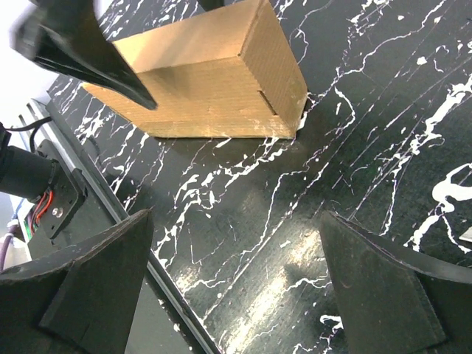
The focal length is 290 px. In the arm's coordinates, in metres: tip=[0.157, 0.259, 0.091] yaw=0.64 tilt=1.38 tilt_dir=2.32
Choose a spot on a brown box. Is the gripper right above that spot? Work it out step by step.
Brown box: pixel (218, 69)
Spot straight below the gripper: (293, 249)
Error right in the picture ≈ -0.002 m
Error up in the picture ≈ 0.096 m
Picture right, in the arm's axes = (cos(yaw), sin(yaw)) = (cos(0.64), sin(0.64)) = (0.802, 0.597)
Picture up, in the arm's axes = (-sin(yaw), cos(yaw)) = (-0.597, 0.802)
Move = error right · picture right + error up · picture up = -0.002 · (0.802, 0.597) + 0.096 · (-0.597, 0.802) = (-0.059, 0.076) m
Goal = tip + move = (0.157, 0.259) + (-0.059, 0.076) = (0.098, 0.335) m
Length of the move = √((-0.059)² + 0.076²) = 0.096 m
Lined up (within 0.02 m)? 0.096 ≥ 0.02, so no
